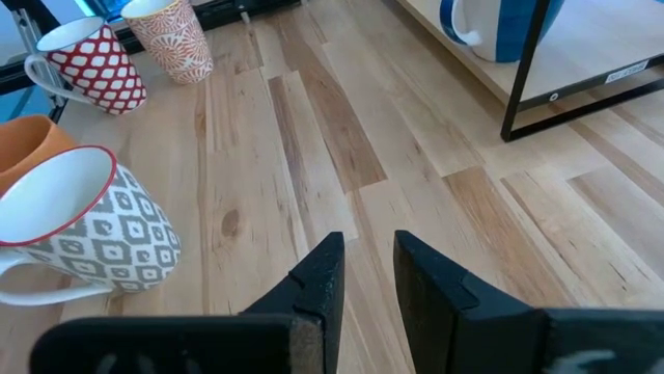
Operator: I want to touch the blue mug at column 496, row 17. How should I move, in my own frame?
a) 4.7 inches to the left, 3.6 inches up, 8.4 inches forward
b) 4.7 inches to the right, 3.6 inches up, 8.4 inches forward
c) 4.7 inches to the right, 3.6 inches down, 8.4 inches forward
d) 4.7 inches to the left, 3.6 inches down, 8.4 inches forward
Robot: b) 4.7 inches to the right, 3.6 inches up, 8.4 inches forward
Operator: As viewed from the wrist camera, by how much is the white handle at column 12, row 259 above or below the gripper's line?
a) 2.3 inches up
b) 2.3 inches down
Robot: b) 2.3 inches down
Operator: How far off is the grey-patterned white mug at column 86, row 224 from the hand's fingertips?
a) 7.8 inches
b) 4.1 inches
Robot: a) 7.8 inches
